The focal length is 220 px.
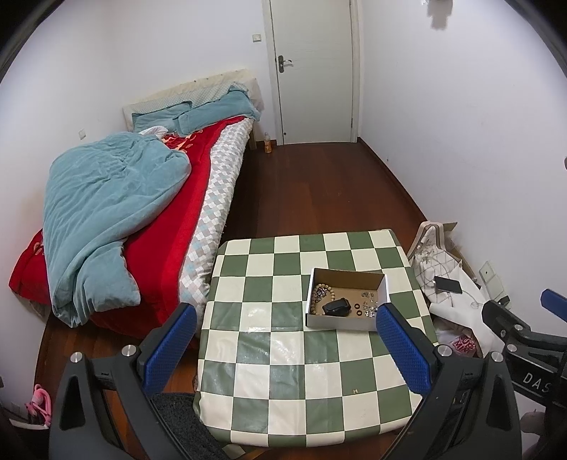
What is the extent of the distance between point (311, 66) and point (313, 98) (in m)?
0.368

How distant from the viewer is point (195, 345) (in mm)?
623

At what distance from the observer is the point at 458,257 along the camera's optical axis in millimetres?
845

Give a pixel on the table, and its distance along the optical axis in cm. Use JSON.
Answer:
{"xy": [319, 408], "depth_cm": 32.6}

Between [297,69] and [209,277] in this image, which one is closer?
[209,277]

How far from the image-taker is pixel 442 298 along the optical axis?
0.710 metres

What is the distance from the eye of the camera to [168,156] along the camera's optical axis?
34.66 inches

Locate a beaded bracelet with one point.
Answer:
(319, 294)

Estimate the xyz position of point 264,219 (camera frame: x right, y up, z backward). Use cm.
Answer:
(-12.3, 7.0, -145.2)

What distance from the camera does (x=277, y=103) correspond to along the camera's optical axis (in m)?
2.023

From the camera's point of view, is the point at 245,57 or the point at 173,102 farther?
the point at 173,102

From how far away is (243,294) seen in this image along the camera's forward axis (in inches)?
21.50

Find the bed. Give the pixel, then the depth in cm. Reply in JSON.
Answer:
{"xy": [141, 198], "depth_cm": 70.1}

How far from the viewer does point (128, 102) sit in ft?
5.709

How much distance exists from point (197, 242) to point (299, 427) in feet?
1.962

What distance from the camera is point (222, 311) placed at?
1.676ft

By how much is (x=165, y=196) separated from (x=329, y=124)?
2037 millimetres

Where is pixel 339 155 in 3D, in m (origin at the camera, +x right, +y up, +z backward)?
(0.568, 0.763, -2.099)

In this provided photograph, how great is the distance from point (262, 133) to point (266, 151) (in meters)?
0.224

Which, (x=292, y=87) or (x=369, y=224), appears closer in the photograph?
(x=369, y=224)
